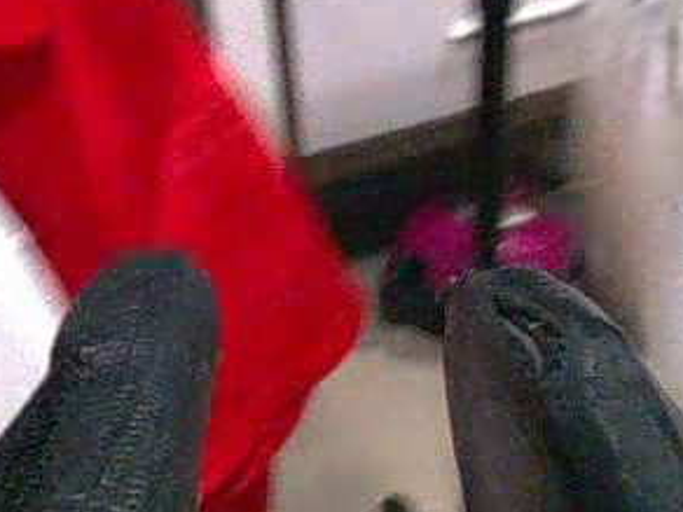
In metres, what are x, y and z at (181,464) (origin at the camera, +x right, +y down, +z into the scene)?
(-0.012, 0.016, 0.071)

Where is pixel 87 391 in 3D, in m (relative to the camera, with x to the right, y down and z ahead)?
(-0.019, 0.010, 0.070)

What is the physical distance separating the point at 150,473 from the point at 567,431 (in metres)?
0.030

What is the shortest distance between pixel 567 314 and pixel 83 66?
345 mm

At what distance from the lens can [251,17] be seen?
913 mm

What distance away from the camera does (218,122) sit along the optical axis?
41.2 centimetres

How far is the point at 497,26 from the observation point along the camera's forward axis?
2.118 ft

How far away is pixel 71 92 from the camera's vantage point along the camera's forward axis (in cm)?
39.4

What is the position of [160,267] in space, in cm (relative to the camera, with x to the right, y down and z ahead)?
(-1.8, 0.1, 9.2)

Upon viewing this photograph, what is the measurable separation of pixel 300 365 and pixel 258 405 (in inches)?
1.18

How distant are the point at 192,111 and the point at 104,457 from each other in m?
0.354

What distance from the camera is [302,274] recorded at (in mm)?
465

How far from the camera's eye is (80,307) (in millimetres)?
84

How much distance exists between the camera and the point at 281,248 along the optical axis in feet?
1.489

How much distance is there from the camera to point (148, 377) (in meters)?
0.072

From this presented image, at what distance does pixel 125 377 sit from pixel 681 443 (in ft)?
0.133

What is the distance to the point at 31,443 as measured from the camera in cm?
6.6
